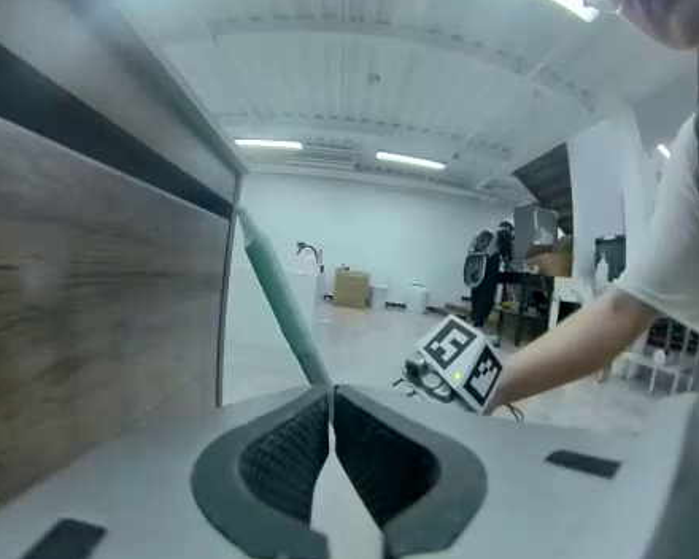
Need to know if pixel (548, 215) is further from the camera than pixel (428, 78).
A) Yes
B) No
A
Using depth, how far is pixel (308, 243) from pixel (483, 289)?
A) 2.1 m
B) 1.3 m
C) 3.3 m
C
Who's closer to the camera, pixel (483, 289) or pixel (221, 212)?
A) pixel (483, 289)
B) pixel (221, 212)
B
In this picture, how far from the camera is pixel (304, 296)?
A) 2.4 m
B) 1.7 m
B
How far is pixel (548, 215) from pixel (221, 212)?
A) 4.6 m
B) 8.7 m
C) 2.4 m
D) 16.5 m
A
